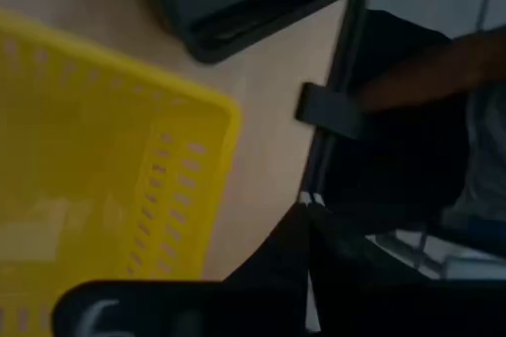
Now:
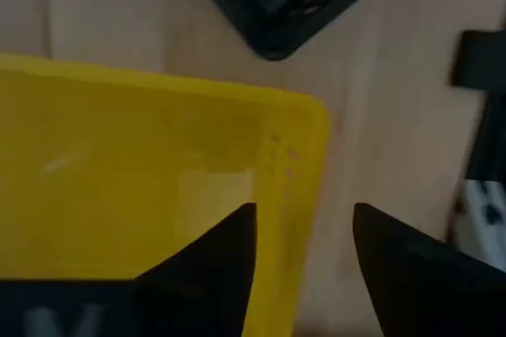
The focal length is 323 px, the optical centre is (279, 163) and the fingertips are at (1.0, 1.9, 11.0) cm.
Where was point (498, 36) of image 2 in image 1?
[323, 90]
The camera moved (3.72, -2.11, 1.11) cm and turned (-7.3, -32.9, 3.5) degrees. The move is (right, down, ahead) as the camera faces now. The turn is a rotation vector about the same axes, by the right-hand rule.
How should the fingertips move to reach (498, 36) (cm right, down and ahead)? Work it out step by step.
Match in image 1: (323, 90)
Lens distortion: small
With the camera's turn undone = (323, 90) rotated by (7.3, 32.9, -3.5) degrees = (556, 3)
Disparity in x = 556 - 498 = 58 px
Pixels from centre = 556 - 279 = 277 px
Depth = (focal length * move right - pixels from centre * move ahead) / disparity = (323 * 3.72 - 277 * 1.11) / 58 = (1201.56 - 307.47) / 58 = 894.09 / 58 = 15.4 cm
Right of the camera: about 10.6 cm
Down from the camera: about -6.1 cm
Offset = (right, down, depth) - fingertips = (10.6, -6.1, 15.4) - (1.0, 1.9, 11.0) = (9.6, -8.0, 4.4) cm
If I closed now, would that point be between the fingertips? no
